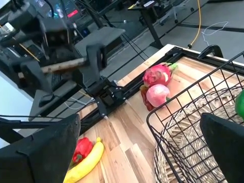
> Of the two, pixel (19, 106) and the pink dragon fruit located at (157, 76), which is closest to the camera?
The pink dragon fruit located at (157, 76), by the look of it.
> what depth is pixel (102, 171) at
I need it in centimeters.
Roughly 49 centimeters from the viewpoint.
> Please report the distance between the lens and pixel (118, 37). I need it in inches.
Looks like 38 inches.
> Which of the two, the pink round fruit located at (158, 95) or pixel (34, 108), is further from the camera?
Pixel (34, 108) is the more distant one.
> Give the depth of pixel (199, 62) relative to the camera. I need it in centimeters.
About 60 centimeters from the camera.
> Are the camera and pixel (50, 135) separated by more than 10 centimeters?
no
